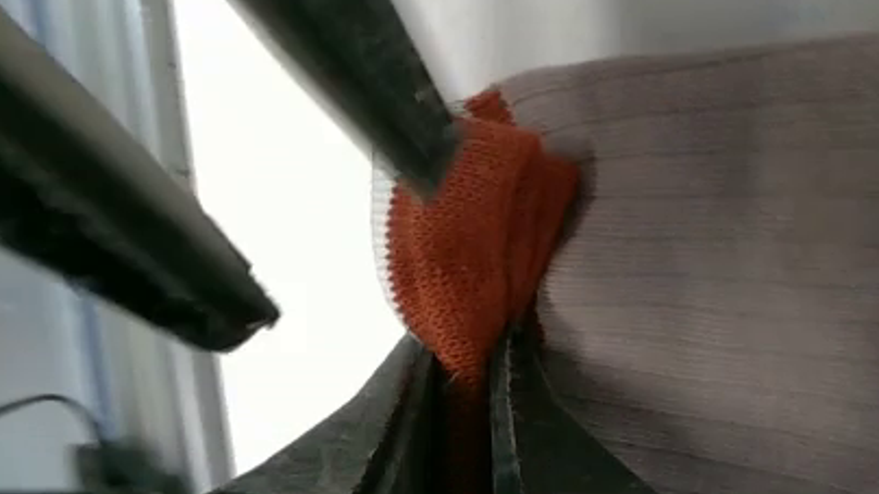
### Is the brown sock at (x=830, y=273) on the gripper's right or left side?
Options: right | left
right

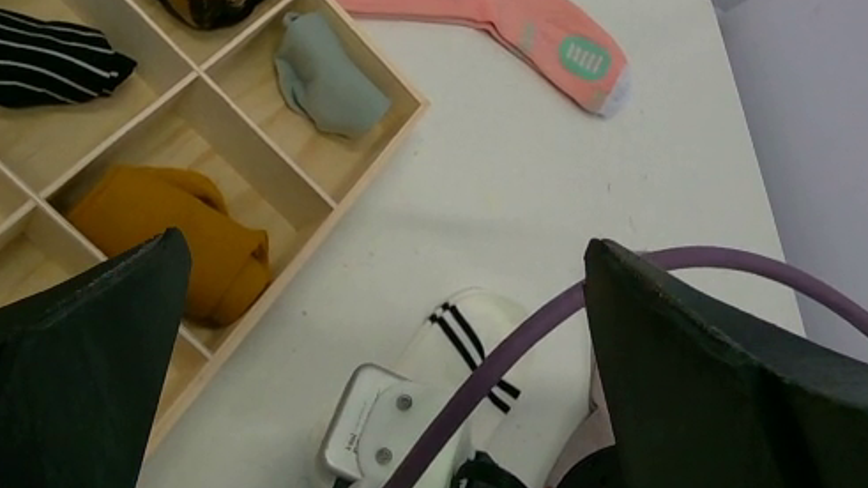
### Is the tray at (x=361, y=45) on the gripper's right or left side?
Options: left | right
left

